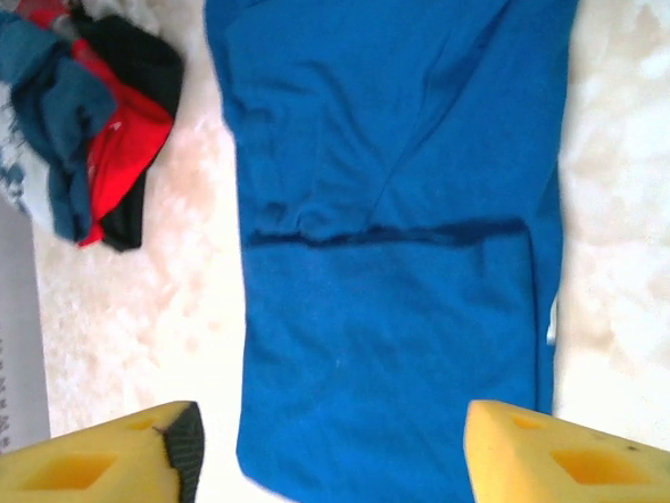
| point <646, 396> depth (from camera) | 0.209 m |
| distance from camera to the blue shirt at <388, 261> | 0.279 m |
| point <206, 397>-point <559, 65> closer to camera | Point <559, 65> |
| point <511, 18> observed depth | 0.217 m |
